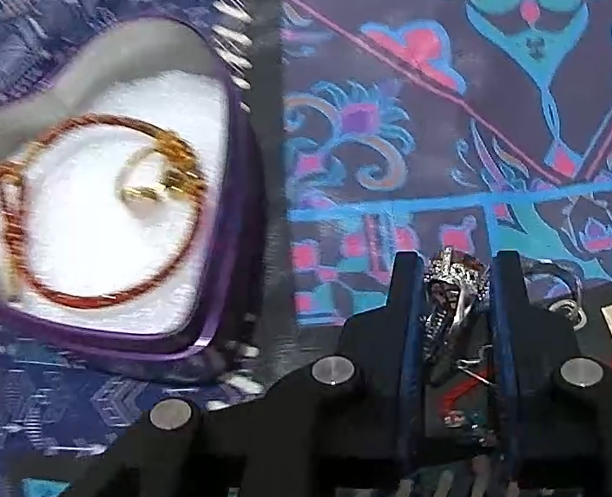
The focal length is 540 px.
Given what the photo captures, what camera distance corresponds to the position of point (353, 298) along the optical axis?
145 mm

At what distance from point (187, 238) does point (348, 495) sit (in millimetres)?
72

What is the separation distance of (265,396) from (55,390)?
0.288ft

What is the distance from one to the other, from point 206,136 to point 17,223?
0.204 ft

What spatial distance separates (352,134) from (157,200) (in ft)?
0.219

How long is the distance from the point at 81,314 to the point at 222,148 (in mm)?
54

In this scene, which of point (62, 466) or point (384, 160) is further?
point (384, 160)

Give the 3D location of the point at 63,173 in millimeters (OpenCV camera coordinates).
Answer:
(-72, -18, 143)

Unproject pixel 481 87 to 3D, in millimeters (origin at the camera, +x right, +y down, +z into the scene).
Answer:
(59, -55, 168)

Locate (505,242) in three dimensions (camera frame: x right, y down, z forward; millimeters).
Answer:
(59, -1, 152)

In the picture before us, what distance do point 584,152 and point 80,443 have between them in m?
0.184

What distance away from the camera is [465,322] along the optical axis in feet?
0.418

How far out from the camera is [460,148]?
0.162 meters

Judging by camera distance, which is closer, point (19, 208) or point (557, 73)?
point (19, 208)

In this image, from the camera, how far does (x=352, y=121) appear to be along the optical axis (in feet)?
0.552

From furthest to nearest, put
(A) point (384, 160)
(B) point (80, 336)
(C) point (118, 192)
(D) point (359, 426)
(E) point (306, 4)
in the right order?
(E) point (306, 4) > (A) point (384, 160) > (C) point (118, 192) > (B) point (80, 336) > (D) point (359, 426)

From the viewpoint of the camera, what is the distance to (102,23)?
0.186 meters

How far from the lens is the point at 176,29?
0.485 feet

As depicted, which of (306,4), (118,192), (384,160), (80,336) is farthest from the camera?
(306,4)

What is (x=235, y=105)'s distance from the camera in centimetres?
13.8

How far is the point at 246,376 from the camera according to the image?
13.7 centimetres

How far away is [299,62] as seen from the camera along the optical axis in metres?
0.178

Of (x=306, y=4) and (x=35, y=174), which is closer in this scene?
(x=35, y=174)
